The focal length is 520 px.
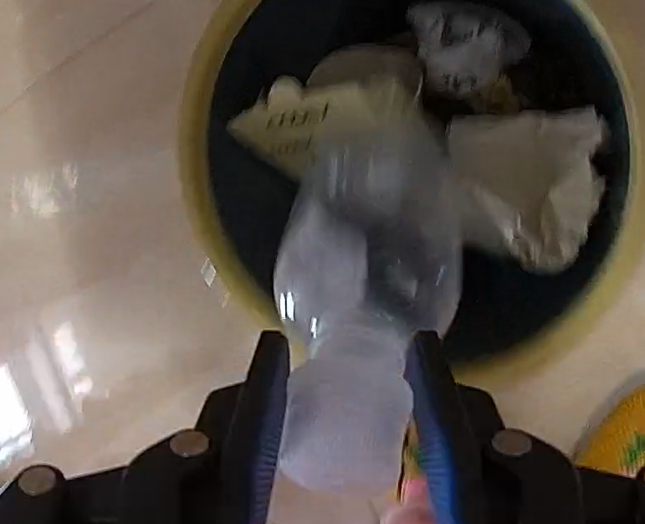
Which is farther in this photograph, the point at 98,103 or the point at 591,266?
the point at 98,103

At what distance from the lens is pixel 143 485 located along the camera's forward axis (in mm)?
70

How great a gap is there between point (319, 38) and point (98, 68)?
0.431 metres

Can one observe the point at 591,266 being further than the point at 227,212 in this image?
No

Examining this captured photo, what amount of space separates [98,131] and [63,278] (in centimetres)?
25.3

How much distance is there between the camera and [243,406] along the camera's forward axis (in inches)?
3.55

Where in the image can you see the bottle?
(371,239)

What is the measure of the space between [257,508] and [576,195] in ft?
0.730

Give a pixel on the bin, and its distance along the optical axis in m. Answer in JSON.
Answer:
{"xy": [638, 223], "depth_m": 0.184}

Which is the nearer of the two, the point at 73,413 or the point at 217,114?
the point at 217,114

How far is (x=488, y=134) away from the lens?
0.268 meters

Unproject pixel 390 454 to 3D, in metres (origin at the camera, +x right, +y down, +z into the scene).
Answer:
(0.016, 0.048, 0.120)

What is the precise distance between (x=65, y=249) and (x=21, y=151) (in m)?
0.178

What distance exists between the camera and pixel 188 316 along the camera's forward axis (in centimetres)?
63.6

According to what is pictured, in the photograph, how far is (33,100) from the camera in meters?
0.664

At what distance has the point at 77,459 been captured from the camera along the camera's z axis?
2.939 feet

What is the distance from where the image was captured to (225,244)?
0.907 ft

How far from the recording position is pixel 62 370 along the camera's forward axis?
81.3cm

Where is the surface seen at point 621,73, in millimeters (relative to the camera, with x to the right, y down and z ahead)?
(123, -75, 173)
